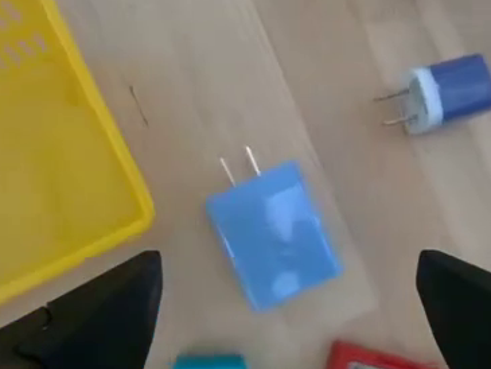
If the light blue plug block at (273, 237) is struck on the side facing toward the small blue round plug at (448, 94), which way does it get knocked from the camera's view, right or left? left
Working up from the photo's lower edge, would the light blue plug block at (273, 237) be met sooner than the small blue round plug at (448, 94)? yes
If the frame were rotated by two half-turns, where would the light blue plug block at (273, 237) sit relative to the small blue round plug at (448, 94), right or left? left
